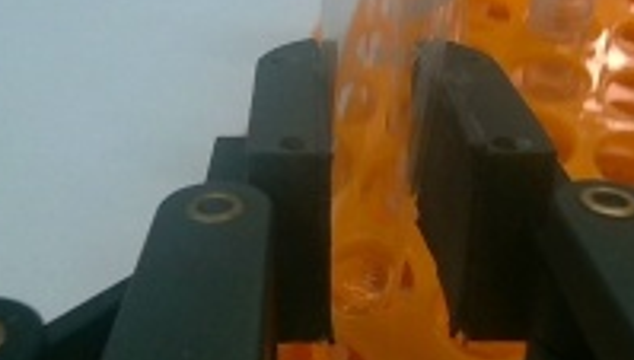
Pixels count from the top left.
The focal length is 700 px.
Depth to the spot at pixel (62, 301), please. Use centimeters. Use a full sentence.
From the lens, the spot at pixel (62, 301) is about 19.0 cm away.
In this picture, how far from the camera is the spot at pixel (546, 167) in centimeters? Use a full sentence.
Seen from the camera, the spot at pixel (546, 167) lies at a depth of 7.6 cm.
Which has the lower depth value, the spot at pixel (406, 186) or the spot at pixel (138, 221)? Use a full sentence.
Looking at the spot at pixel (406, 186) and the spot at pixel (138, 221), the camera sits closer to the spot at pixel (406, 186).
